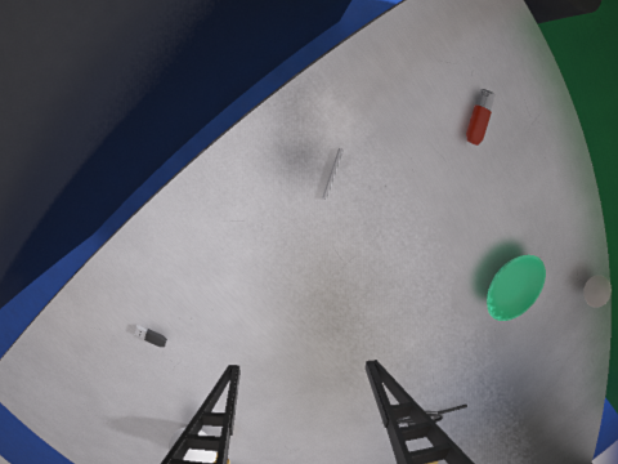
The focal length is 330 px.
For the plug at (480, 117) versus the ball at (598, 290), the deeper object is the ball.
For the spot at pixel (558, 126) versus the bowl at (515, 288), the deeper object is the bowl at (515, 288).
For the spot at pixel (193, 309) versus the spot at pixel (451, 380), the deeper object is the spot at pixel (451, 380).
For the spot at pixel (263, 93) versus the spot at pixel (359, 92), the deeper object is the spot at pixel (263, 93).
